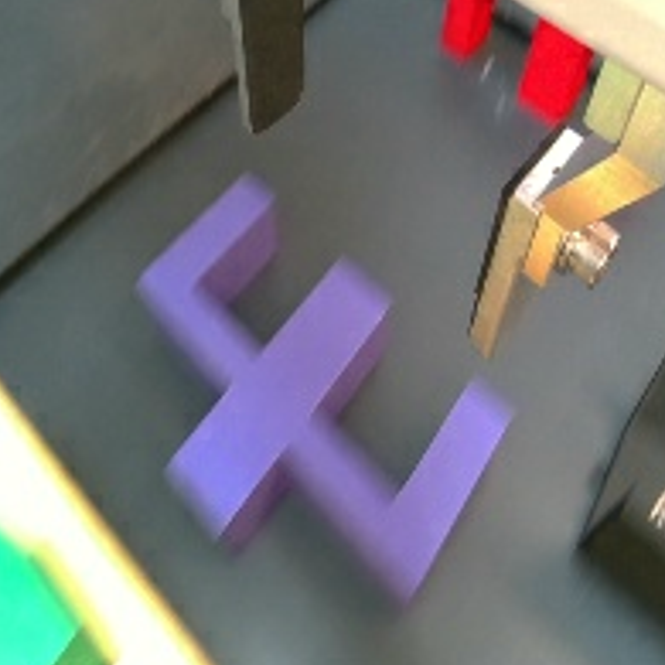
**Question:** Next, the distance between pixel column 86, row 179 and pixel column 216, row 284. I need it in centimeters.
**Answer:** roughly 9.6cm

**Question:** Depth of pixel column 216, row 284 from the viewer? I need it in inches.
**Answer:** roughly 10.1in

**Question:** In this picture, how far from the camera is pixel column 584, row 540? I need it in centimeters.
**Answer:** roughly 22.0cm

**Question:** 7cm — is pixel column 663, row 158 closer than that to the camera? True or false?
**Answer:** false

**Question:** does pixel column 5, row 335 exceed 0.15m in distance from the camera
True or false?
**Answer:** true

